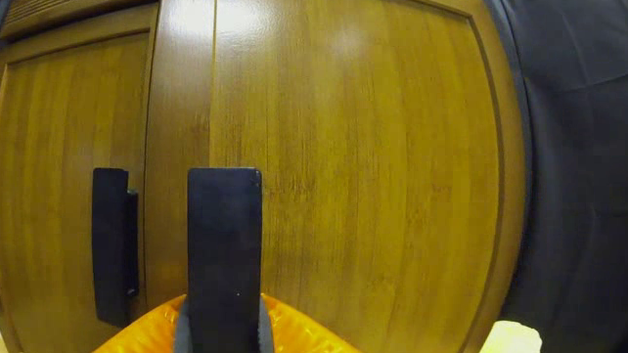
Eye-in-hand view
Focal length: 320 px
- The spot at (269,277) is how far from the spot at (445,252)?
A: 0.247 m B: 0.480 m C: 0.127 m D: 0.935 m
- C
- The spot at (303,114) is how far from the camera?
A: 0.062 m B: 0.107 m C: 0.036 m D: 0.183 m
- D
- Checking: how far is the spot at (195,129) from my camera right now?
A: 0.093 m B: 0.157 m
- B
